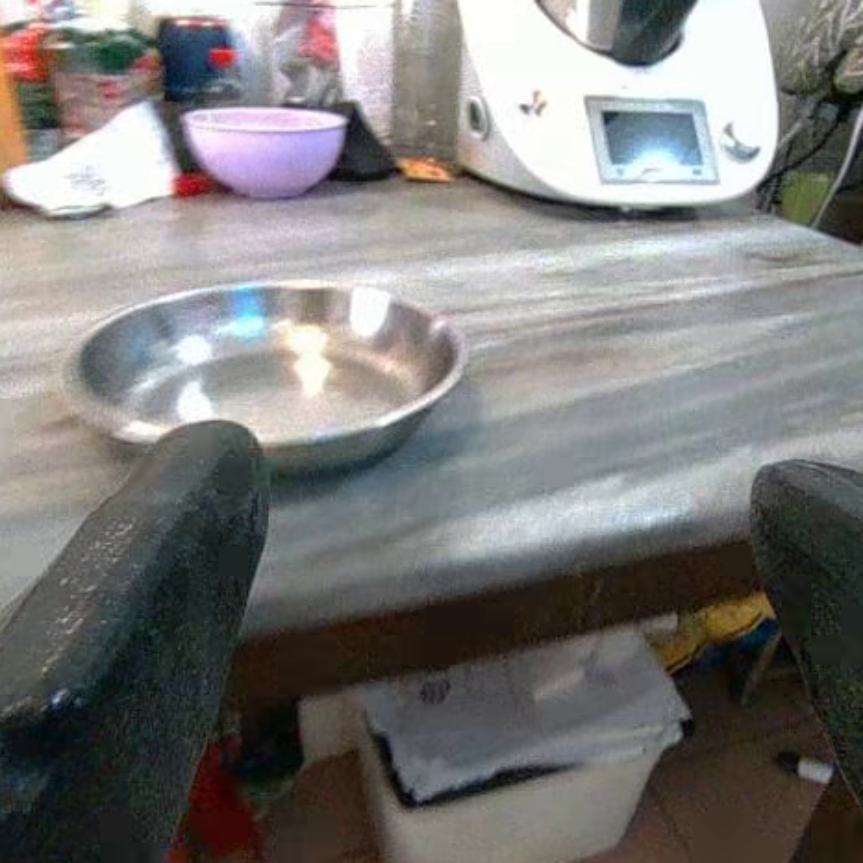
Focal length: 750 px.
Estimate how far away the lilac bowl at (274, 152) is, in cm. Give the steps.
Physical size: about 12.3 cm
Edge pixels: (193, 152), (339, 152)
Size in pixels = 339 - 193 = 146 px
Depth = focal length * physical size / size in pixels = 750 * 12.3 / 146 = 63.2 cm
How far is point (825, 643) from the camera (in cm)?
8.3
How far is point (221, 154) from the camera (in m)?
0.616
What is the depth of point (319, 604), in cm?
24.3
